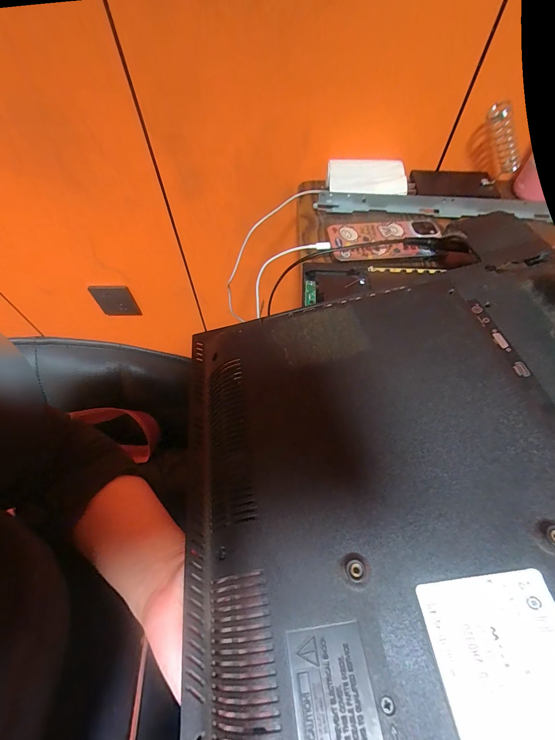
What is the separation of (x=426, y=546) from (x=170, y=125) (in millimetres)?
471

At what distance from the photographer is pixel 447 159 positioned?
17.67 inches

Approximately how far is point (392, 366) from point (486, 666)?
0.158 m

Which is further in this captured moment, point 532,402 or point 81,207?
point 81,207

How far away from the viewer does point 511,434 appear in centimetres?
18.6

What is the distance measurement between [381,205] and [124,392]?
469mm

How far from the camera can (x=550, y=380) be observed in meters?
0.222

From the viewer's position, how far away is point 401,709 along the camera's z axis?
0.447 feet

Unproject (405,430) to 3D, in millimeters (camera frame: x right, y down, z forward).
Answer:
(82, 39, 200)

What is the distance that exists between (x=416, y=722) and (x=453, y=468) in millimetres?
114

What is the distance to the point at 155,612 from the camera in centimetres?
19.3

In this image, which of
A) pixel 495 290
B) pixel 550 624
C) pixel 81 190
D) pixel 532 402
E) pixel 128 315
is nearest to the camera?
pixel 550 624

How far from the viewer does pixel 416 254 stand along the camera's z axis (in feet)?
1.246

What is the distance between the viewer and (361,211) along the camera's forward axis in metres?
0.431

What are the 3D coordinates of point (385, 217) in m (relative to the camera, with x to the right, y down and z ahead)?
(0.145, -0.203, 0.419)

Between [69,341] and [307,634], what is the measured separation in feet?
1.583

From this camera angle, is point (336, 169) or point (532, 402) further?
point (336, 169)

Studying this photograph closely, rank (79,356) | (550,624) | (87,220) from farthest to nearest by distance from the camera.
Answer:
(87,220)
(79,356)
(550,624)

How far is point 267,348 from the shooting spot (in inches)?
10.25

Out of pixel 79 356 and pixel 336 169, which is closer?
pixel 336 169

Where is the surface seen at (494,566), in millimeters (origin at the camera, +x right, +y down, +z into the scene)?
(108, 98, 156)

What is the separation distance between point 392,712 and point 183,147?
21.77 inches

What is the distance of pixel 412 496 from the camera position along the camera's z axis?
18.0 cm
